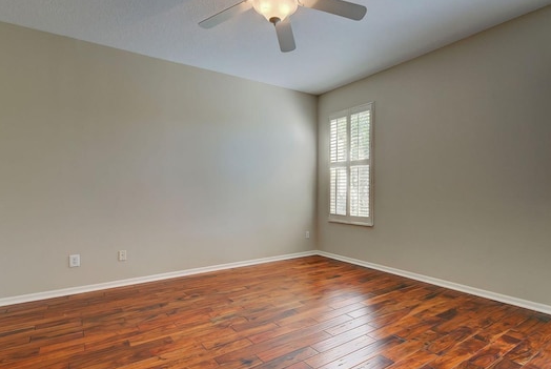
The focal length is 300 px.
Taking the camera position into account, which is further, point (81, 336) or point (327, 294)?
point (327, 294)

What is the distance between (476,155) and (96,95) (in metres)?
4.11

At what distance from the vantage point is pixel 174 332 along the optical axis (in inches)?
91.2

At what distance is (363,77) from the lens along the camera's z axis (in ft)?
14.0

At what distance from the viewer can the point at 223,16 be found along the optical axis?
7.38 ft

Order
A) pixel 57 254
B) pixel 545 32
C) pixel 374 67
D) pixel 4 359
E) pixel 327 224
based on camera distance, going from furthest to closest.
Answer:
pixel 327 224
pixel 374 67
pixel 57 254
pixel 545 32
pixel 4 359

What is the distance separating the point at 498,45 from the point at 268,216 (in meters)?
3.38

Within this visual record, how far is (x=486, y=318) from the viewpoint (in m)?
2.48

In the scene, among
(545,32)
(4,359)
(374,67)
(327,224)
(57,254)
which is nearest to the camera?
(4,359)

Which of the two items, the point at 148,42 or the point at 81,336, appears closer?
the point at 81,336

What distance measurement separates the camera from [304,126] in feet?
16.3

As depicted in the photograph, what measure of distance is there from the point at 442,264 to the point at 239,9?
3260mm

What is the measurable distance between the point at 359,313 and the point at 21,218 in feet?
10.9

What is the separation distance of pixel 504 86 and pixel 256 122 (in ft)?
9.72

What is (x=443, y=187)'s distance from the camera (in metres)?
3.35

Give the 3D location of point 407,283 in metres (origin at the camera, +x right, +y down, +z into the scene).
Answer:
(1.54, 1.15, 3.43)

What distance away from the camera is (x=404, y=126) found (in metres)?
3.76

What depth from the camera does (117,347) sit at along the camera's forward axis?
2.10 metres

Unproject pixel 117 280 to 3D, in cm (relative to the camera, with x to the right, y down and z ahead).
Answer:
(-178, 108, 343)

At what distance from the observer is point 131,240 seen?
352 centimetres

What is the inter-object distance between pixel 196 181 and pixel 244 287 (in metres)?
1.50

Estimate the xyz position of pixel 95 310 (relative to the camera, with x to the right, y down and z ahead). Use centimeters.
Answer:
(-163, 115, 276)
